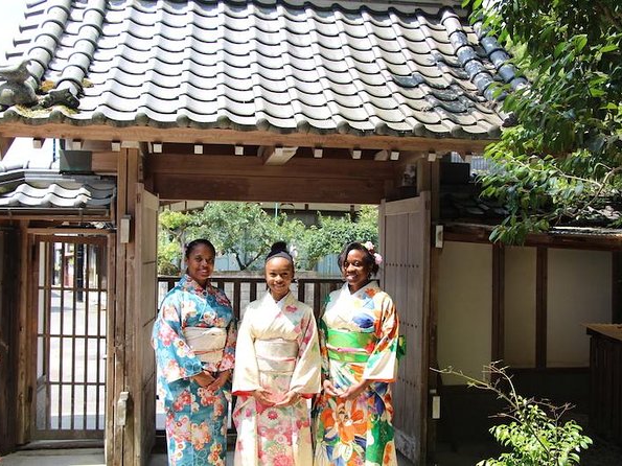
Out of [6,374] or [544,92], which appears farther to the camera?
[6,374]

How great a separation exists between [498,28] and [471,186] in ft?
9.33

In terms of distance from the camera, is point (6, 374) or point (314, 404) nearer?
point (314, 404)

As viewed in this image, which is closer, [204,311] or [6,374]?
[204,311]

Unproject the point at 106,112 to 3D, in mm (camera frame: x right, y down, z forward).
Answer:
(-1425, -839, 4274)

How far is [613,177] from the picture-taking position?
378cm

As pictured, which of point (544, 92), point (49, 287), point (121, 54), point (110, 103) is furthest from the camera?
point (49, 287)

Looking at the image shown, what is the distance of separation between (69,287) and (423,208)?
3.75 m

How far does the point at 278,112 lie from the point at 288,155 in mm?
590

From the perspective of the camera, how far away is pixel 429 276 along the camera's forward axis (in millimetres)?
5511

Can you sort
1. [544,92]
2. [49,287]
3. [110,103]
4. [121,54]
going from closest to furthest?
1. [544,92]
2. [110,103]
3. [121,54]
4. [49,287]

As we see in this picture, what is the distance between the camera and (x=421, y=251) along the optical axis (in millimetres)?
5498

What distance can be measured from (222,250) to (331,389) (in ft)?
52.7

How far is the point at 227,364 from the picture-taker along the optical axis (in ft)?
15.2

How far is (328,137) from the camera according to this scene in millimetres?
4588

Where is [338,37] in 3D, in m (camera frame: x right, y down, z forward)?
(0.27, -1.97, 6.20)

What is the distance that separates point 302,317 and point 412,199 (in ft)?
5.95

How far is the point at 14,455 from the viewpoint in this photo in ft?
19.6

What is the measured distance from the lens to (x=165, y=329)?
177 inches

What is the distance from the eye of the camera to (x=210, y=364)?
4.60 metres

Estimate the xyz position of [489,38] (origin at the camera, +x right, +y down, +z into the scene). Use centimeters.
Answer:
(181, -197, 627)

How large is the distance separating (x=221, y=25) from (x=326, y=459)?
4100 mm

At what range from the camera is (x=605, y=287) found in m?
7.55
